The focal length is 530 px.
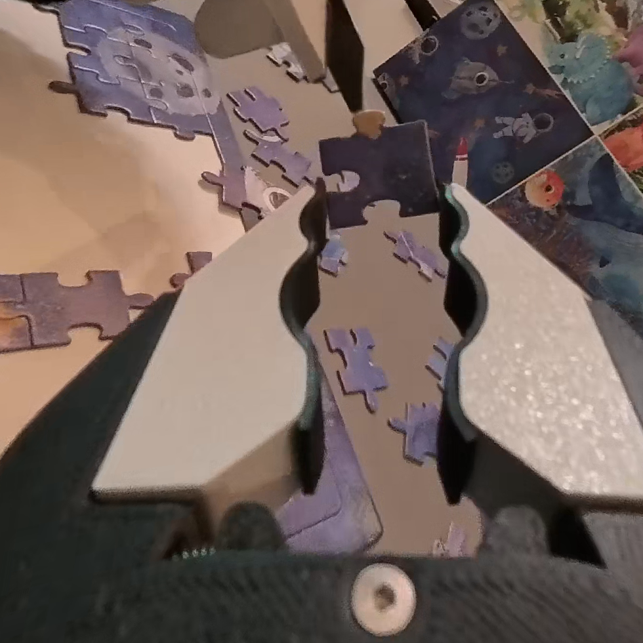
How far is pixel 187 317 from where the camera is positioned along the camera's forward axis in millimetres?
92

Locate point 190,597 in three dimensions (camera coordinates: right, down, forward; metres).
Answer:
(-0.012, 0.025, 0.057)

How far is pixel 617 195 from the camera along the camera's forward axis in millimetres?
323

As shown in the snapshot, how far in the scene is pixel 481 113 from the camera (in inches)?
14.38

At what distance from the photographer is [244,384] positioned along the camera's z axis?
0.08m

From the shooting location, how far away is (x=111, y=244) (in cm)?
21.4

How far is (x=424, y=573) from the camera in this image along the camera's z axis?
0.06m

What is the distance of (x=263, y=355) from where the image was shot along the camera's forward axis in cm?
8.4

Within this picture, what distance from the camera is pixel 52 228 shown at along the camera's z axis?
20.4 centimetres

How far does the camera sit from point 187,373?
0.274ft
